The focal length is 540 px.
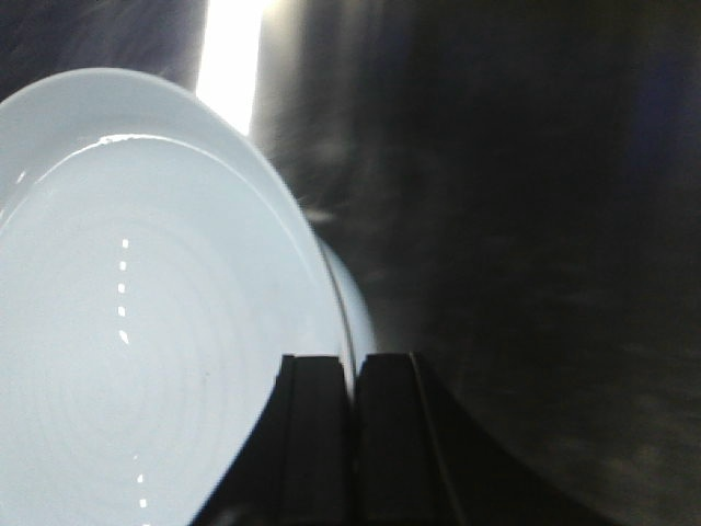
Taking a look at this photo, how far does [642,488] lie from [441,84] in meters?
0.237

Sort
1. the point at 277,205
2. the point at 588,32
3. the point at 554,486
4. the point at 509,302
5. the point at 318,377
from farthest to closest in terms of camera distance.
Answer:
the point at 588,32, the point at 509,302, the point at 554,486, the point at 277,205, the point at 318,377

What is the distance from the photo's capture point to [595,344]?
0.902 feet

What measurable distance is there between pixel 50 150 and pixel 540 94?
0.260 metres

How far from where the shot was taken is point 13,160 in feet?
0.528

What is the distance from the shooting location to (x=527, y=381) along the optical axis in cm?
27.2

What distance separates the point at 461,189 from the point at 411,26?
0.116 metres

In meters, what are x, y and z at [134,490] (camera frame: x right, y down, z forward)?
(-0.061, 0.069, 0.152)

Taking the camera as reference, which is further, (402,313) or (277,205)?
(402,313)

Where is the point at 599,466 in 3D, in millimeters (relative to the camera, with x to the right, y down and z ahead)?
(116, 105, 257)

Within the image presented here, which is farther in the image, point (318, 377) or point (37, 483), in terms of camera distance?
point (37, 483)

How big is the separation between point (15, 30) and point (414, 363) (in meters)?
0.423

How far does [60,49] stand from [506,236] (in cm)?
32.5

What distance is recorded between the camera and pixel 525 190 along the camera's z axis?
0.299 meters

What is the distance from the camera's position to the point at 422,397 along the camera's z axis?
0.096m

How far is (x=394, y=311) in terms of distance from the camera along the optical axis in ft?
0.949

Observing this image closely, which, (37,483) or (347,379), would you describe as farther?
(37,483)

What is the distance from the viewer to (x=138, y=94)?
5.71 inches

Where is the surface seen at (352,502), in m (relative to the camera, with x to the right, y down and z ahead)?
(0.000, 0.035, 0.074)

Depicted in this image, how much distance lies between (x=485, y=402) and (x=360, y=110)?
7.16 inches

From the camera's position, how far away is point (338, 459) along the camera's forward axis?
82 mm

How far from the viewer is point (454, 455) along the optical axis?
0.261ft

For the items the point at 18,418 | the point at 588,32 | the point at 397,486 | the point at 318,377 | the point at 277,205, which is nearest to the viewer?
the point at 397,486
